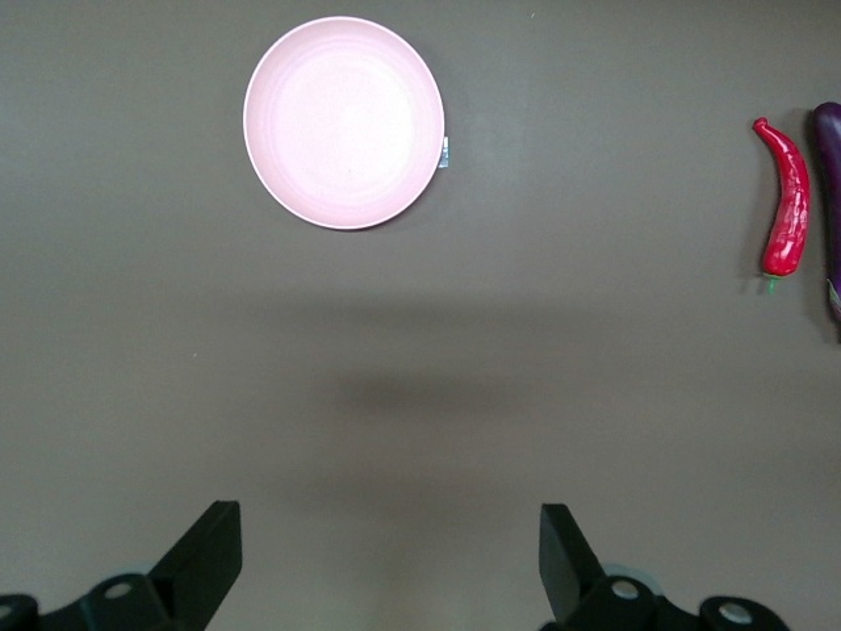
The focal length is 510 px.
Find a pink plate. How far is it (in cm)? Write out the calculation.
Position in the image: (343, 117)
Edges: (243, 122), (443, 122)
Size in pixels = 443 - 243 = 200 px
True size ≈ 19.9 cm
Depth = focal length × true size / size in pixels = 510 × 19.9 / 200 = 50.7 cm
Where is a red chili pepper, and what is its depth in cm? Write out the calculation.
Position in the image: (786, 242)
Edges: (780, 132), (789, 273)
Size in pixels = √((789 - 780)² + (273 - 132)²) = 141 px
True size ≈ 14.2 cm
Depth = focal length × true size / size in pixels = 510 × 14.2 / 141 = 51.4 cm
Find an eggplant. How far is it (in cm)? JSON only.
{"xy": [821, 117], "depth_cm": 48.7}
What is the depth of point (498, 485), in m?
0.601
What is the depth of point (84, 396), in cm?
59.4
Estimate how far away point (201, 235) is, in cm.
55.0
